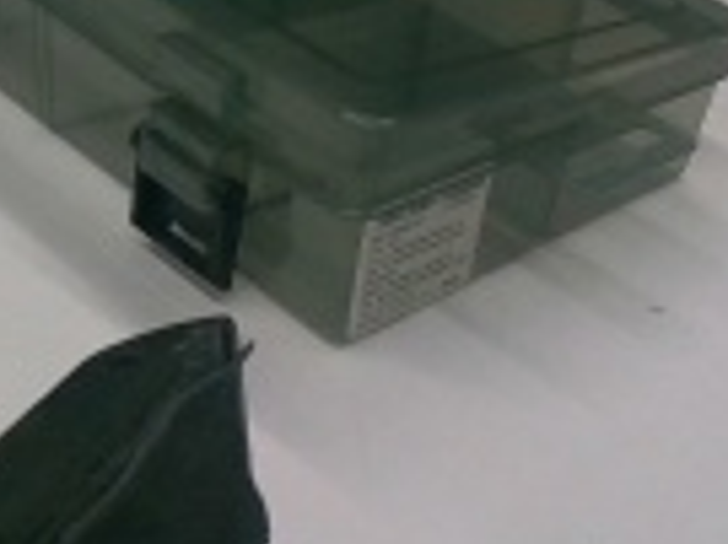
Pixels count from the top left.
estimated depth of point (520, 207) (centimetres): 25.0
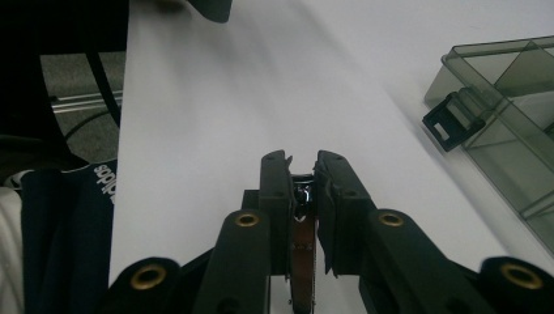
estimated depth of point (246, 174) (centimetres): 15.9
